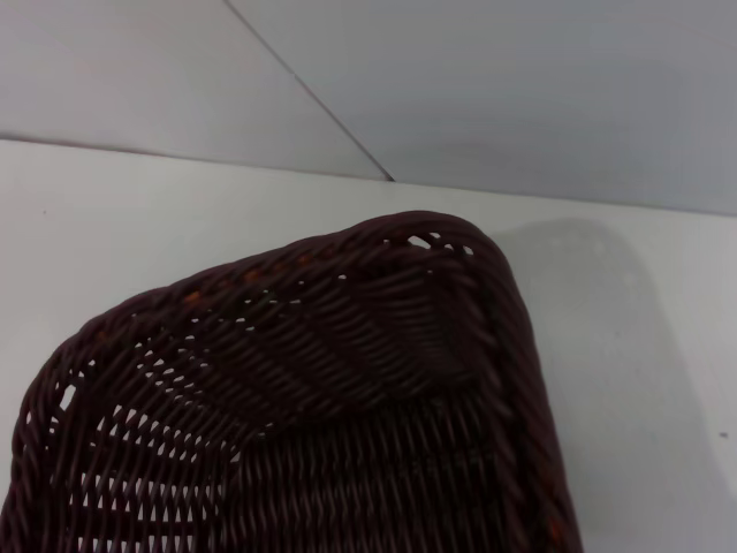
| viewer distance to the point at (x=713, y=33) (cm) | 18 |
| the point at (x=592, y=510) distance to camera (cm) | 27 |
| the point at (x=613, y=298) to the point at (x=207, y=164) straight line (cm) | 25 |
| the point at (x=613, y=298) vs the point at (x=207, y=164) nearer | point at (x=613, y=298) |
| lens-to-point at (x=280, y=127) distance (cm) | 34 |
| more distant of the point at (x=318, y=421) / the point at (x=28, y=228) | point at (x=28, y=228) |
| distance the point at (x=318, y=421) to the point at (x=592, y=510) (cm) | 13 |
